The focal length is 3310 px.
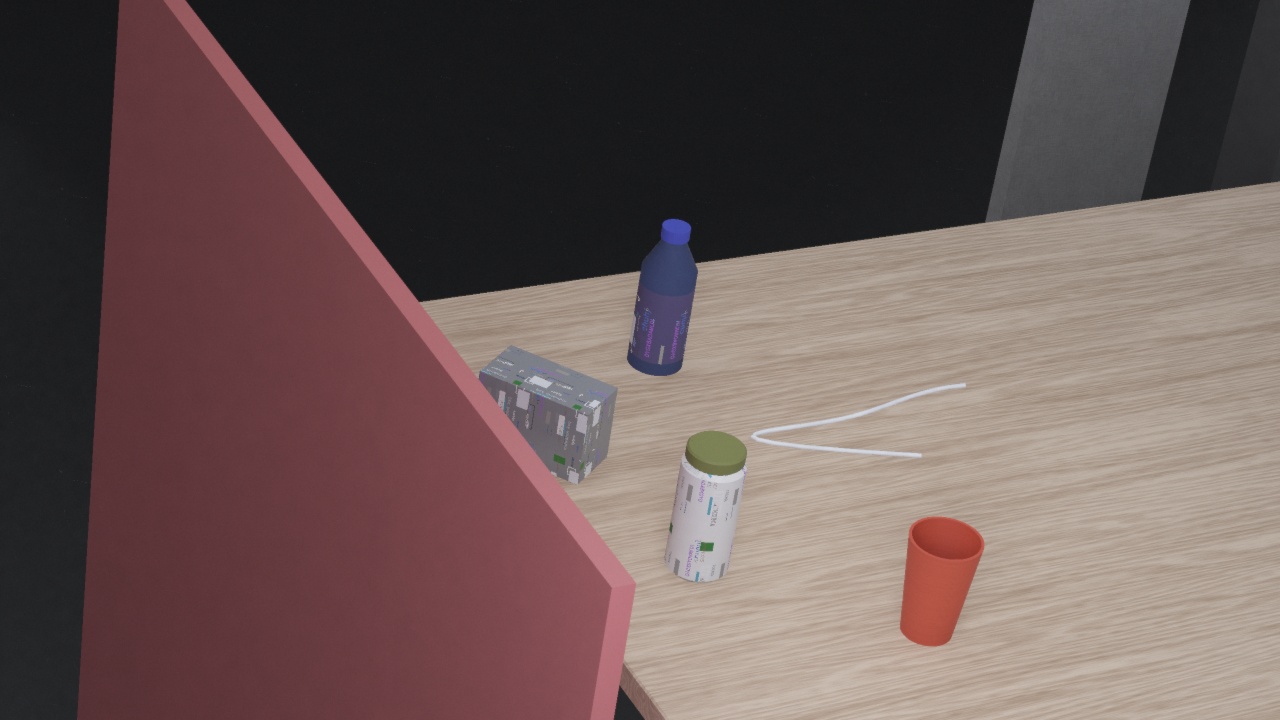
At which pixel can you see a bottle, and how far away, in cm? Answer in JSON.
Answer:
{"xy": [664, 303], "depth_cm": 344.0}

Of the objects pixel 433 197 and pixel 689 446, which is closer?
pixel 689 446

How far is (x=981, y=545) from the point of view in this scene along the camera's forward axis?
122.40 inches

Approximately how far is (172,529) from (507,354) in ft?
1.233

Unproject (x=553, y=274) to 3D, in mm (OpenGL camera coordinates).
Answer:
(-139, 138, -5324)

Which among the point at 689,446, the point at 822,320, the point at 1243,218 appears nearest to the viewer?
the point at 689,446

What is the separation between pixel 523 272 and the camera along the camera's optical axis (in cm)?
531.6

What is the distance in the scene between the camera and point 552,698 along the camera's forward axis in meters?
2.511

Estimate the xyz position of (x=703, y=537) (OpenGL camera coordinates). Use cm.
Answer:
(6.0, -16.9, -314.6)

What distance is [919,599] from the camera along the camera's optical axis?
3117 millimetres

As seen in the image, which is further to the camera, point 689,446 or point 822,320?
point 822,320

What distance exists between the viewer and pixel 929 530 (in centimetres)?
314.1

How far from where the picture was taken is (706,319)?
359.9cm

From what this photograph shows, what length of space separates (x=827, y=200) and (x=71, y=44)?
134.5cm

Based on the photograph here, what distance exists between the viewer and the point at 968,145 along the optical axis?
5902 millimetres

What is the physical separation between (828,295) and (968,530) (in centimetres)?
60.2

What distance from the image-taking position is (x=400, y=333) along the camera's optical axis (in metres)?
2.680

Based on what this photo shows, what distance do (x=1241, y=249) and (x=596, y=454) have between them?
38.68 inches
